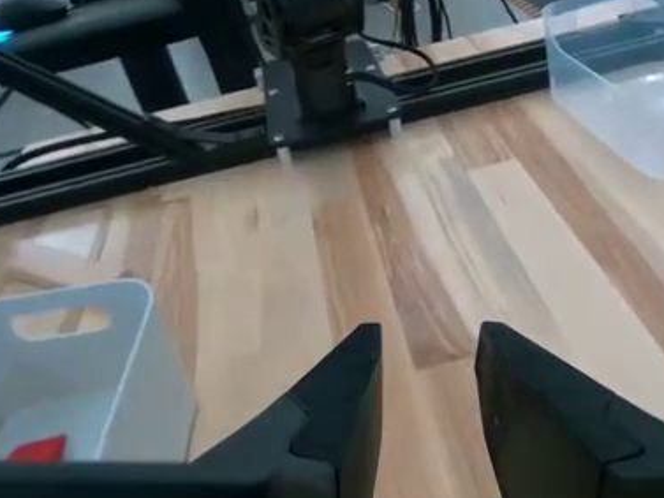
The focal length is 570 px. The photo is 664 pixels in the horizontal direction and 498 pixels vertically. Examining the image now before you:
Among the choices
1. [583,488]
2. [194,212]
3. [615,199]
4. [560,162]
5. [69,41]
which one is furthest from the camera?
[69,41]

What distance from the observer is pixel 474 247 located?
1.279 ft

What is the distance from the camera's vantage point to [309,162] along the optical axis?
0.531 meters

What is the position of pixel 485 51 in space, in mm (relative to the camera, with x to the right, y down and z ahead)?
(174, -223, 631)

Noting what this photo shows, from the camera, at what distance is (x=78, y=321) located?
1.395ft

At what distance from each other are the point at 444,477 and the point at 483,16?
3.269 m

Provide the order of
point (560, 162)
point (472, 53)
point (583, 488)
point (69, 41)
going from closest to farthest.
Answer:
1. point (583, 488)
2. point (560, 162)
3. point (472, 53)
4. point (69, 41)

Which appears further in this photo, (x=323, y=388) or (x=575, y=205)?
(x=575, y=205)

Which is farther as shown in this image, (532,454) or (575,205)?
(575,205)

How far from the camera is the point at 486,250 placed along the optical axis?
0.384m

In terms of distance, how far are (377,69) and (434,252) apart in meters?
0.261

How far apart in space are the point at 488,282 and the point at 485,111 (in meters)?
0.233

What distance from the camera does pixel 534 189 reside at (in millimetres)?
425

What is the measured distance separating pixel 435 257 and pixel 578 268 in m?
0.094

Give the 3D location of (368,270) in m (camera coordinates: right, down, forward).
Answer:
(0.027, 0.015, 0.398)

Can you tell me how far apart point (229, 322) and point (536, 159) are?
273 mm

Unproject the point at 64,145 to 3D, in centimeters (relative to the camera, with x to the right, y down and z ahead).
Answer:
(-29.1, -11.4, 64.7)

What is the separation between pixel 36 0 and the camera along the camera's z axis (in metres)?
0.884

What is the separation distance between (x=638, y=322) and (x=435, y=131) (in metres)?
0.273

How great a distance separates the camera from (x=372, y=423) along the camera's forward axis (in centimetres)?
8.3

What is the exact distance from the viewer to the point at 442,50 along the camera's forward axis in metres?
0.661

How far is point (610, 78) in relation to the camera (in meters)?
0.523

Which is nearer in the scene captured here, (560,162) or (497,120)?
(560,162)
